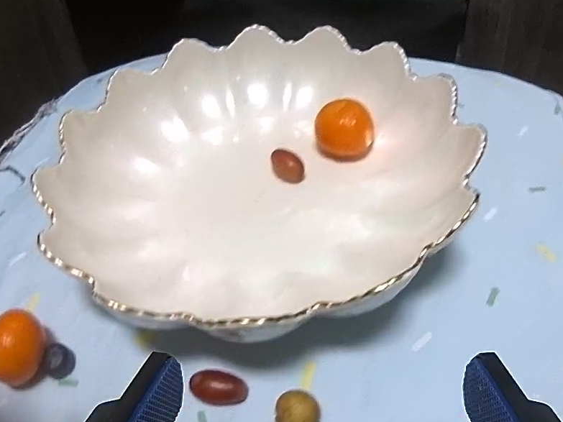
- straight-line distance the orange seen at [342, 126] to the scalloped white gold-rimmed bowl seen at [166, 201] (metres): 0.137
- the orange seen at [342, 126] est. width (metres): 0.043
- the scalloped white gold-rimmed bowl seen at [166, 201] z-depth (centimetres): 30.3
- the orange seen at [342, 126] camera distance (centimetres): 30.7
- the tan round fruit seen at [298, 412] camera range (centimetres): 19.5
